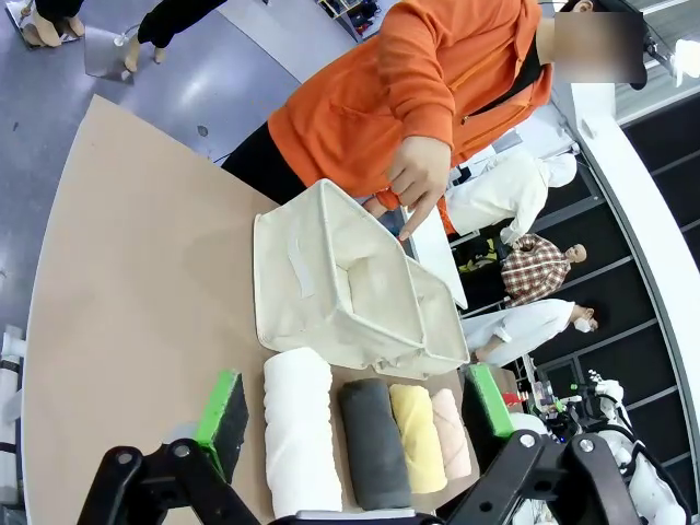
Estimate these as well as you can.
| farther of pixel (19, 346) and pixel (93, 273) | pixel (19, 346) |
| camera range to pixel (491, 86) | 669 mm |
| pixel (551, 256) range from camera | 3266 mm |
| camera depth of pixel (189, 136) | 1827 mm |
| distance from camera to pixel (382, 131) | 692 mm |
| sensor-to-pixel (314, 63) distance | 3273 mm |
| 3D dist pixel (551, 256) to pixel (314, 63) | 2767 mm |
